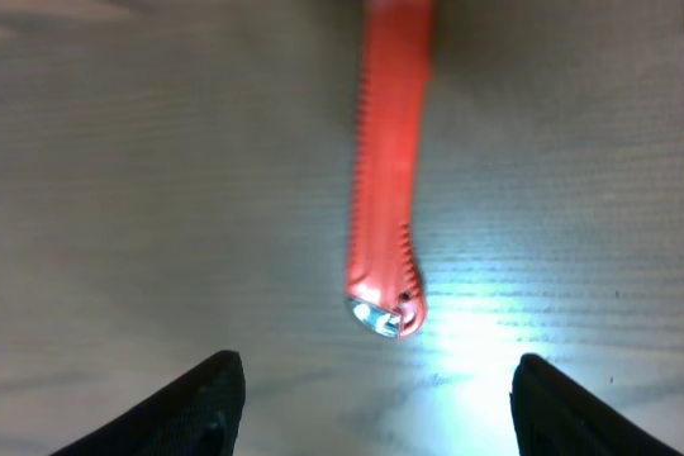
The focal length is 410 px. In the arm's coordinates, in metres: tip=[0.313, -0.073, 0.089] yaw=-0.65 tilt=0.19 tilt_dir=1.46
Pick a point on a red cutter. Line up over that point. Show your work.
Red cutter: pixel (385, 284)
Going straight down, the gripper lands at: (395, 240)
Error right in the image ≈ -0.004 m
Error up in the image ≈ -0.022 m
Image right, in the arm's axes = (cos(yaw), sin(yaw)) = (cos(-0.65), sin(-0.65)) = (0.796, -0.605)
Image up, in the arm's axes = (-sin(yaw), cos(yaw)) = (0.605, 0.796)
Move = error right · image right + error up · image up = -0.004 · (0.796, -0.605) + (-0.022) · (0.605, 0.796) = (-0.016, -0.015) m
Goal = tip + move = (0.313, -0.073) + (-0.016, -0.015) = (0.297, -0.088) m
Length of the move = √((-0.016)² + (-0.015)²) = 0.022 m
Already lined up (within 0.02 m)? 0.022 ≥ 0.02, so no
